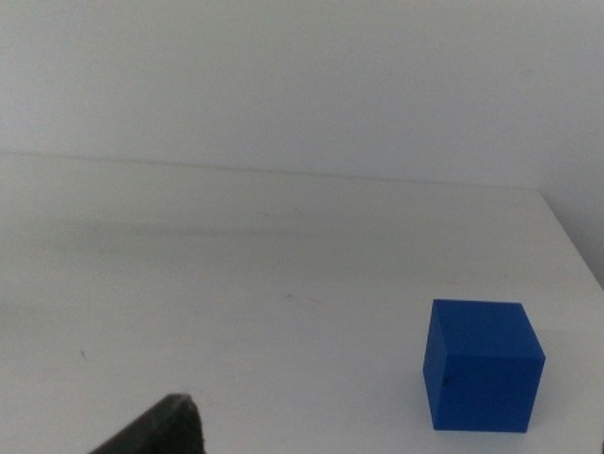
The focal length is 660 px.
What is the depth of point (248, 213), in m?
0.554
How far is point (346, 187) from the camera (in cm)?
62.3
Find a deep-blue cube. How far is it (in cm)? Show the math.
Position in the image: (483, 358)
Edge pixels: (481, 430), (487, 303)
Size in the image = √((487 − 481)² + (430 − 303)²) = 127 px
Physical size ≈ 6.7 cm
Depth = focal length × physical size / size in the image = 660 × 6.7 / 127 = 34.8 cm
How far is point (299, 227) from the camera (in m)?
0.542
